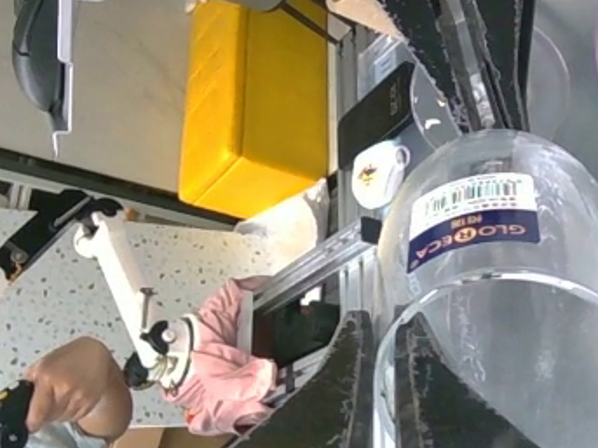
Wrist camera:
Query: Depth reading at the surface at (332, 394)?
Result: 0.10m
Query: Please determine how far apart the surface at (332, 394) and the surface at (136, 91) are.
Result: 2.85m
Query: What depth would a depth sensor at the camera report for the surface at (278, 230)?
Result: 2.76m
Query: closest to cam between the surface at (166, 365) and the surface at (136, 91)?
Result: the surface at (166, 365)
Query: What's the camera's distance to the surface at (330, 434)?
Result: 0.08m
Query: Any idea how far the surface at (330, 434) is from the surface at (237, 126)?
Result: 2.43m
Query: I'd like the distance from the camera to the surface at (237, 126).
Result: 2.49m
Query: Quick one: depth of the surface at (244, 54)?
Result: 2.59m
